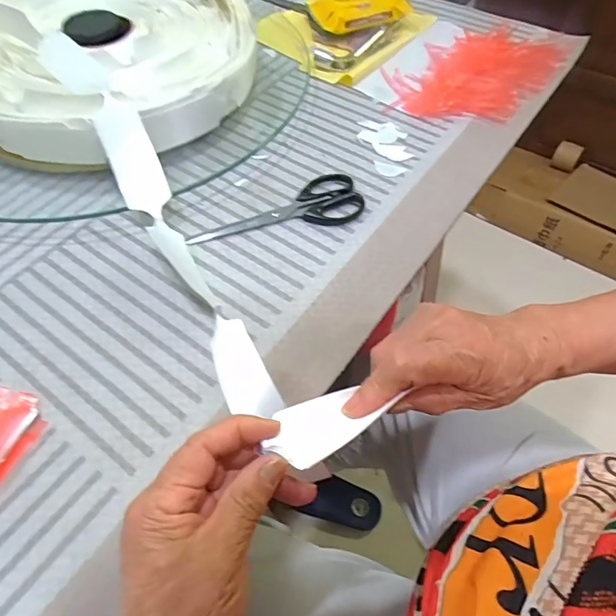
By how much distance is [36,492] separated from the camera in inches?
11.61

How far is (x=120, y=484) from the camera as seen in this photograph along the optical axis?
0.977 feet

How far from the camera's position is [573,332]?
287 mm

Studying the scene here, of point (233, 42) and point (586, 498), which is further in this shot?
point (233, 42)

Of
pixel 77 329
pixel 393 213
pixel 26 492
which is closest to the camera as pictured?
pixel 26 492

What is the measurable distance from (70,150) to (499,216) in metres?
1.242

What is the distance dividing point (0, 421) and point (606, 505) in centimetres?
40.3

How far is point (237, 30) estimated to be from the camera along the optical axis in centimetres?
49.6

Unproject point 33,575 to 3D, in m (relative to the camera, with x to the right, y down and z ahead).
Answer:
(-0.166, 0.162, 0.270)

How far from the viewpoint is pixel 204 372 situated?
343 millimetres

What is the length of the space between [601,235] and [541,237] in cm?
15.2

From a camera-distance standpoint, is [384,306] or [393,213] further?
[393,213]

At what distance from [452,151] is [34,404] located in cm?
46.0

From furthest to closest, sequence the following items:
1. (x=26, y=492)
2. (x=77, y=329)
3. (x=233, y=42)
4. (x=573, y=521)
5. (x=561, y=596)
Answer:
(x=233, y=42) → (x=77, y=329) → (x=26, y=492) → (x=573, y=521) → (x=561, y=596)

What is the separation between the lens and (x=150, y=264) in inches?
15.87

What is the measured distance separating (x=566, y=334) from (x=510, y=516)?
0.126 m

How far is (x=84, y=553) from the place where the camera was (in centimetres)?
27.7

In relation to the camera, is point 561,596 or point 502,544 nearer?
point 561,596

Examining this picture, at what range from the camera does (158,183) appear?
41.7cm

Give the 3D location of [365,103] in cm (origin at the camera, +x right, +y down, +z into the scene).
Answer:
(6.9, -24.5, 53.5)

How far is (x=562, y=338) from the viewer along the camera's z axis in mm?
285

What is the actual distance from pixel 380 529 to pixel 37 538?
2.606ft

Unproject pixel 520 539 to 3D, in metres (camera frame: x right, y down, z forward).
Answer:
(0.131, 0.143, 0.274)
